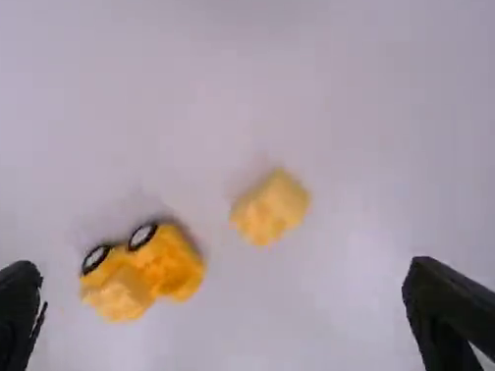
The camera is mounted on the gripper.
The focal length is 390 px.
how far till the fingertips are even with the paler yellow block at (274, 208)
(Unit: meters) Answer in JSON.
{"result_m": 0.142}

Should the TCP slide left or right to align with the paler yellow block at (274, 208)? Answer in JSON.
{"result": "right"}

